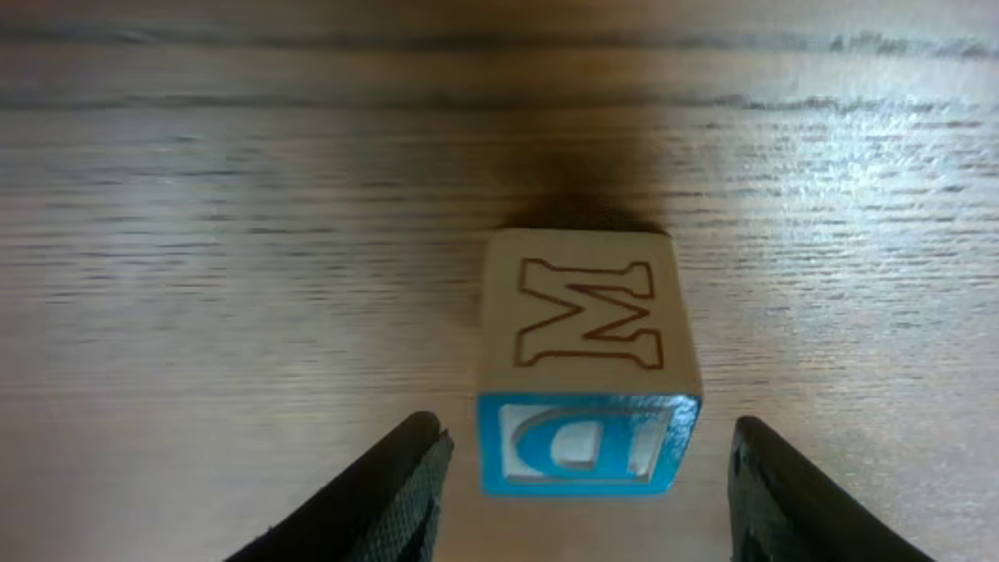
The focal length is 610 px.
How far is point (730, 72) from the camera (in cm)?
8.3
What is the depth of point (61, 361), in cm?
11.9
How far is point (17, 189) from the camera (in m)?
0.09
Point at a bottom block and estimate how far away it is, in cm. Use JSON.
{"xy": [573, 446], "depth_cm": 8.6}
